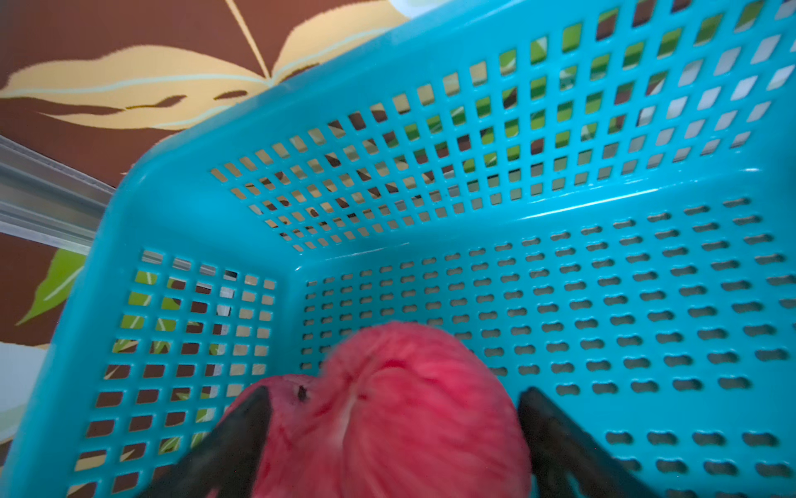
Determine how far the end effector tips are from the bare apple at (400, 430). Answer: About 24 millimeters straight-line.
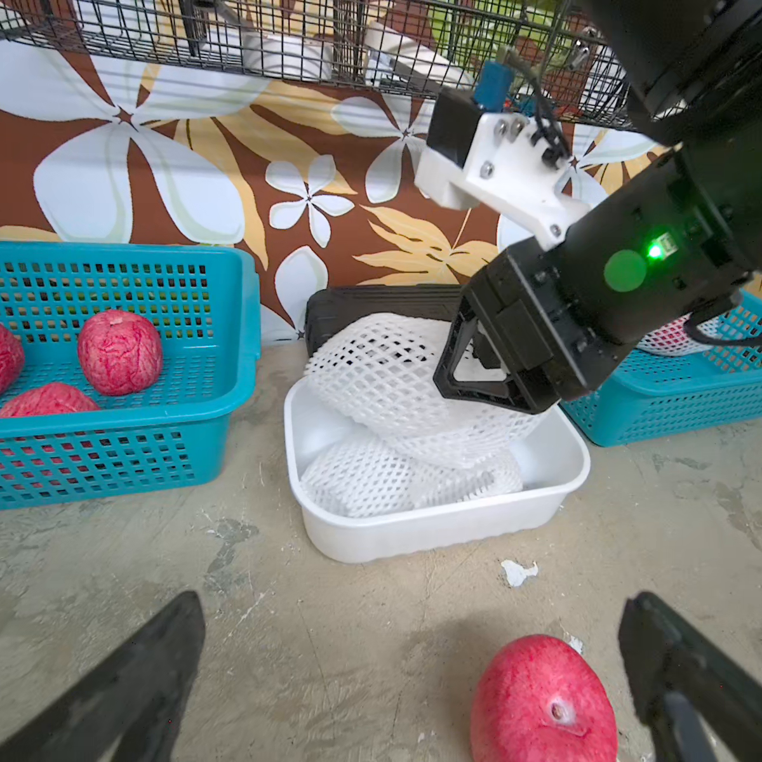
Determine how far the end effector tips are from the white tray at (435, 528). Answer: About 221 millimeters straight-line.
